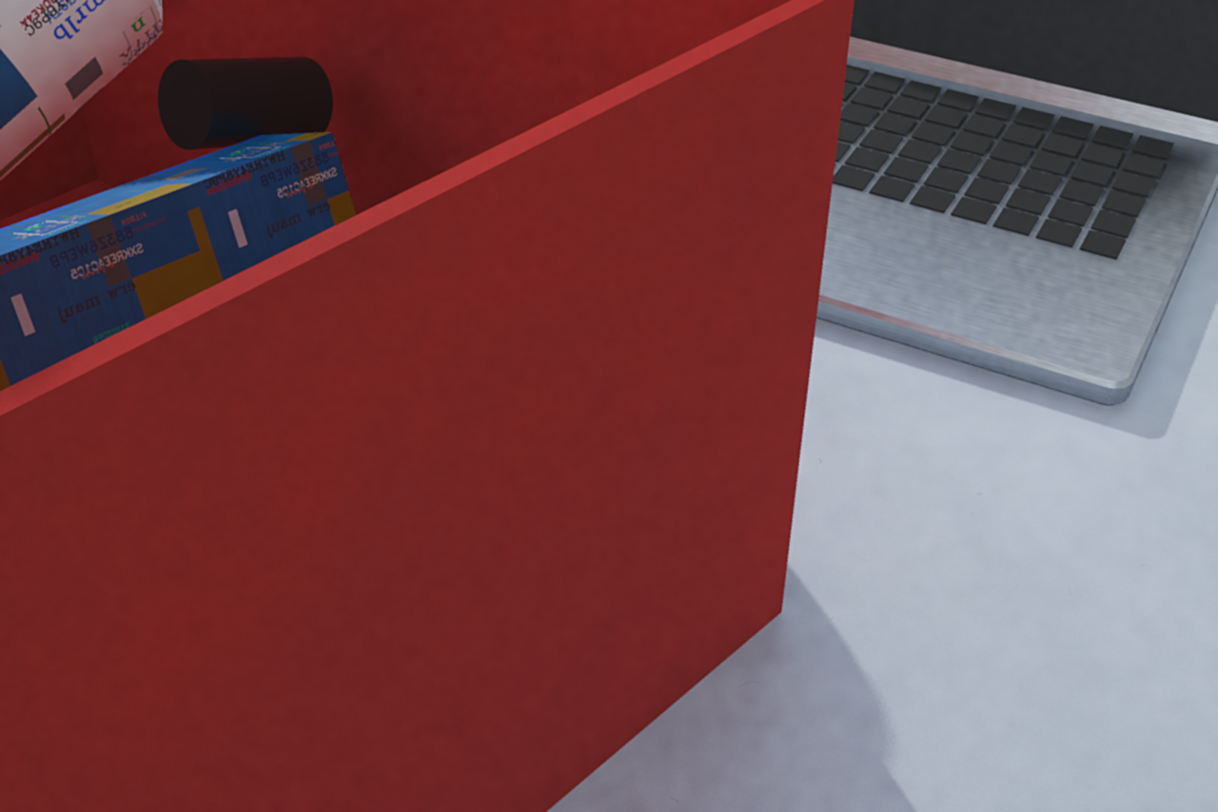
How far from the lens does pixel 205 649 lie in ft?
1.029

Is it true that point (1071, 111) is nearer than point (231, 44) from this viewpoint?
No

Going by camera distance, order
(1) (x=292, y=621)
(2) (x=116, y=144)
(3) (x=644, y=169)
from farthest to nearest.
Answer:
(2) (x=116, y=144)
(3) (x=644, y=169)
(1) (x=292, y=621)

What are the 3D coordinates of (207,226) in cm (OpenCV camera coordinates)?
(-11.4, -5.1, 44.9)

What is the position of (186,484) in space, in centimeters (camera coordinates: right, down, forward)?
(-7.8, 1.4, 28.9)

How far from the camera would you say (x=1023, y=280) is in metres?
0.653

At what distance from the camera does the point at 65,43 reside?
343 mm

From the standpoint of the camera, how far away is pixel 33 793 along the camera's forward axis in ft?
0.970

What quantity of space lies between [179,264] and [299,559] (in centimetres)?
15.1

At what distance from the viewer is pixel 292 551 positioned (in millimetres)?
320

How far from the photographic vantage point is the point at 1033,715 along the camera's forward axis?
489 millimetres

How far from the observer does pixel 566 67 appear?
0.462m

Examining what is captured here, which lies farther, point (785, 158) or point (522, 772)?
point (522, 772)

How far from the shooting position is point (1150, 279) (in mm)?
655

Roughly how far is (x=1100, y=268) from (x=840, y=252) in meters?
0.108

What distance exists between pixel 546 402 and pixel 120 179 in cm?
41.2

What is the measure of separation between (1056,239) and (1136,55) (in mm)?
138
